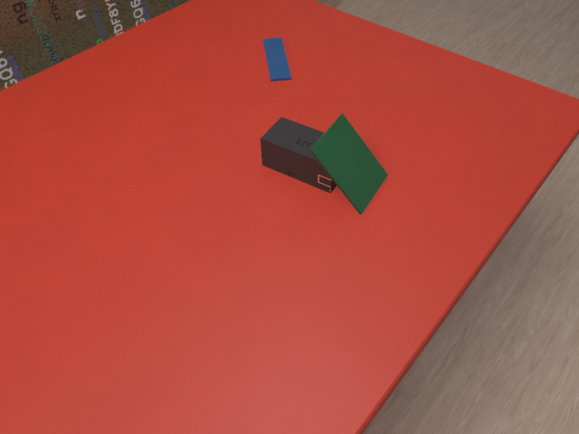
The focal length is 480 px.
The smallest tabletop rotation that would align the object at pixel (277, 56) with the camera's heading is 7°.
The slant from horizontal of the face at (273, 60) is 0°.
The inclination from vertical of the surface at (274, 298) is 90°.
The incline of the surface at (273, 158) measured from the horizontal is 90°.
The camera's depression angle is 49°.
